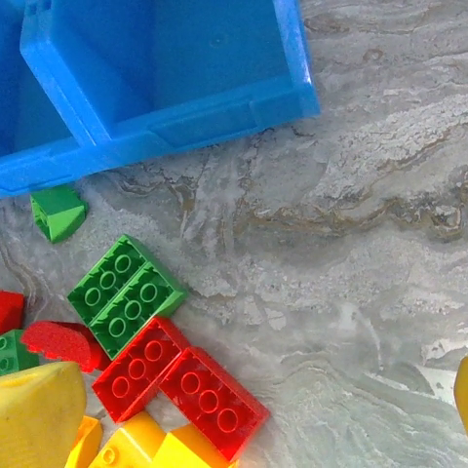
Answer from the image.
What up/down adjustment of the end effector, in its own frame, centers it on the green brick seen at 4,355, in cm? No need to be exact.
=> Move 13 centimeters down.
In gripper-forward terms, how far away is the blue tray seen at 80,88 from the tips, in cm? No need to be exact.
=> 18 centimeters more.
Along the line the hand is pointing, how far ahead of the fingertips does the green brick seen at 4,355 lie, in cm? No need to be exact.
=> Still 15 centimeters.
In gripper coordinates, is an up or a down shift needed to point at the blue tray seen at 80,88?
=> Shift up.
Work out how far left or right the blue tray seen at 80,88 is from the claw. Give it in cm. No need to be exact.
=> 12 centimeters to the left, approximately.
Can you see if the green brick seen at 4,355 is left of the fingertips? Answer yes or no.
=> yes
